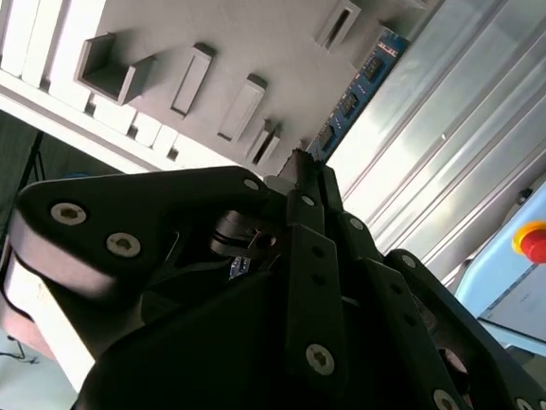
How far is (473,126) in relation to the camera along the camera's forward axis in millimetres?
319

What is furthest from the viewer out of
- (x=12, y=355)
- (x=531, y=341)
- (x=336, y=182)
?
(x=12, y=355)

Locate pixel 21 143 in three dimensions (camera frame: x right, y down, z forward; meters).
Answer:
(-0.839, -0.205, 1.259)

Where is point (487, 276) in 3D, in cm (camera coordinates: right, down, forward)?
(20.5, 6.9, 35.0)

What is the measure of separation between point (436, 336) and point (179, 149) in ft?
0.95

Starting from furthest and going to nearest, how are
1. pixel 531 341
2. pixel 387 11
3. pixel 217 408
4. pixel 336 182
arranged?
1. pixel 531 341
2. pixel 387 11
3. pixel 336 182
4. pixel 217 408

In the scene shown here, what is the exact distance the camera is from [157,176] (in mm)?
99

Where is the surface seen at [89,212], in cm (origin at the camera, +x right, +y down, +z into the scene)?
(-3.8, 0.2, 7.8)

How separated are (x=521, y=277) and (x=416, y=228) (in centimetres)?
10.9

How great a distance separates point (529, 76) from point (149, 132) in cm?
32.5

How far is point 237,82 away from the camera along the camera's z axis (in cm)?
30.6

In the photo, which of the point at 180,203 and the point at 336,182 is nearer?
the point at 180,203

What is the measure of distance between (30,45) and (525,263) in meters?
0.47

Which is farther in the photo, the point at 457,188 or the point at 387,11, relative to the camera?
the point at 457,188

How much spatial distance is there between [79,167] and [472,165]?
126.5 centimetres

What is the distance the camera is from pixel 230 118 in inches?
12.31

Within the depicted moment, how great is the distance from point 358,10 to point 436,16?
7.2 centimetres

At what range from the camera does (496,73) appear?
0.973 feet

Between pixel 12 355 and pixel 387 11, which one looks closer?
pixel 387 11

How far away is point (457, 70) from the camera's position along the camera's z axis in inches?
11.71

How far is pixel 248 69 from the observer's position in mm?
300

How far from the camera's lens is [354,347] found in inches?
3.23

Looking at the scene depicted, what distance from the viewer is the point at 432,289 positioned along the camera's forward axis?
0.11 m
